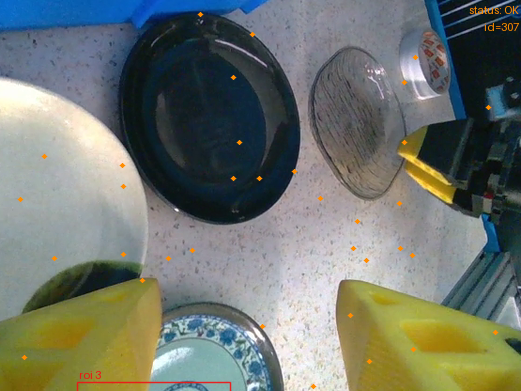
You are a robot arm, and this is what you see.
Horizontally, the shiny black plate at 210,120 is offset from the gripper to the left.
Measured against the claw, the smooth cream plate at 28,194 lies left.
